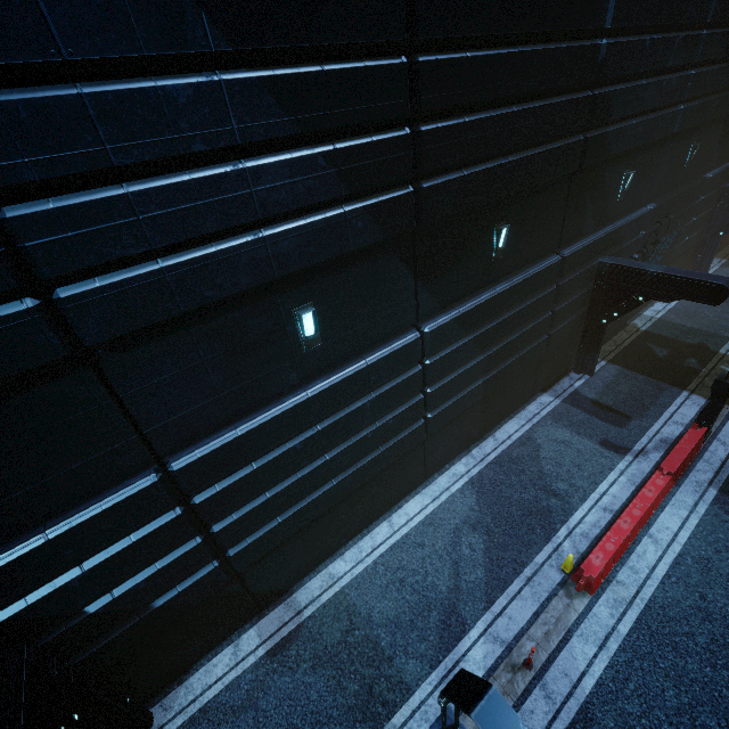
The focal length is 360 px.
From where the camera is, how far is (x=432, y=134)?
659 centimetres

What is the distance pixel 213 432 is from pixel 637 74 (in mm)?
13943

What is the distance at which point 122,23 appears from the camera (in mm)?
3760

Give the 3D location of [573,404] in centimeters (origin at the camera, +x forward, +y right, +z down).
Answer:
(1416, 812, 157)

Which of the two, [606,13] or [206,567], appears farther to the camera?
[606,13]

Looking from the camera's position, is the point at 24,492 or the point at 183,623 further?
the point at 183,623

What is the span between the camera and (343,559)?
1042cm

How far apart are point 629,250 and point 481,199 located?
32.5ft

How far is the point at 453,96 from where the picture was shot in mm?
6535

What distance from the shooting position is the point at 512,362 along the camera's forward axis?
12008mm

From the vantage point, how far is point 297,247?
5895 millimetres

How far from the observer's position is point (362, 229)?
6496 millimetres

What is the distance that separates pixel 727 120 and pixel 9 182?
2398 centimetres

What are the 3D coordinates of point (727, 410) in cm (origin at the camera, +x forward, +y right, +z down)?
(1295, 1288, 164)

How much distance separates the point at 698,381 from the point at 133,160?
19.0 metres

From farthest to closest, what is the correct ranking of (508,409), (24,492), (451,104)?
(508,409) → (451,104) → (24,492)

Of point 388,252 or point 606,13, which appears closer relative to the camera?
point 388,252

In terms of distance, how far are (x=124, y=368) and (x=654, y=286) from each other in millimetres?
14779

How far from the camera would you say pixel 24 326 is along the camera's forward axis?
4246mm

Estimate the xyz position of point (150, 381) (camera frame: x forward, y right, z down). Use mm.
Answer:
(5551, -3252, 252)

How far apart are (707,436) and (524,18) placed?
13.1 metres

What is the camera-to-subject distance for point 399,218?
6.88 m

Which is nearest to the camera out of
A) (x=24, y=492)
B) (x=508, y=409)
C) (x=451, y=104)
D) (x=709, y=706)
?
(x=24, y=492)
